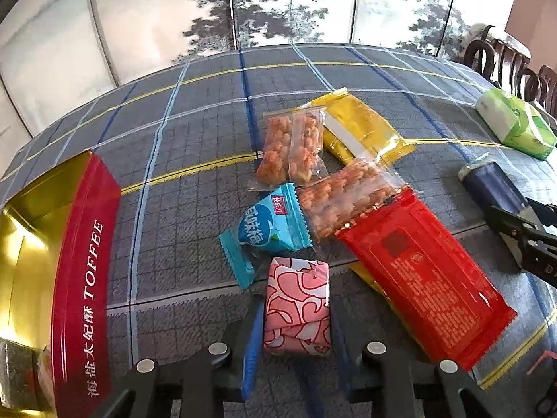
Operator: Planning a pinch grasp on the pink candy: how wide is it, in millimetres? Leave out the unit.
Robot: 29
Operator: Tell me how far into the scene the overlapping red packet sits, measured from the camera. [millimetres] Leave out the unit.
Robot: 112
